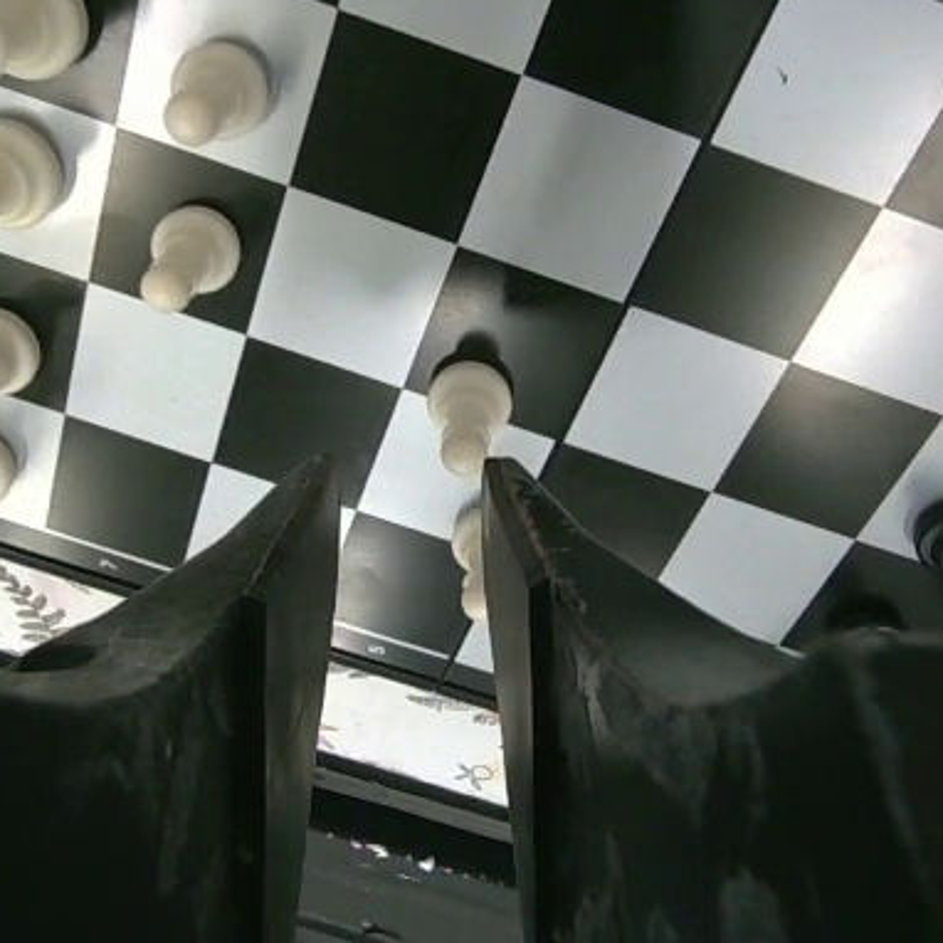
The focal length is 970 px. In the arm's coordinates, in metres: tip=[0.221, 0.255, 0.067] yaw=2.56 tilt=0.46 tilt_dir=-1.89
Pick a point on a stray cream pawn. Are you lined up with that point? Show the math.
Stray cream pawn: pixel (470, 408)
Where the gripper would land: (429, 385)
Gap right in the picture ≈ 0.008 m
Gap up in the picture ≈ -0.002 m
Picture right, in the arm's axes = (cos(yaw), sin(yaw)) = (cos(2.56), sin(2.56)) = (-0.836, 0.549)
Picture up, in the arm's axes = (-sin(yaw), cos(yaw)) = (-0.549, -0.836)
Move = gap right · picture right + gap up · picture up = 0.008 · (-0.836, 0.549) + (-0.002) · (-0.549, -0.836) = (-0.006, 0.006) m
Goal = tip + move = (0.221, 0.255) + (-0.006, 0.006) = (0.215, 0.261) m
Distance to move = √((-0.006)² + 0.006²) = 0.008 m
Lined up (within 0.02 m)? 0.008 < 0.02, so yes
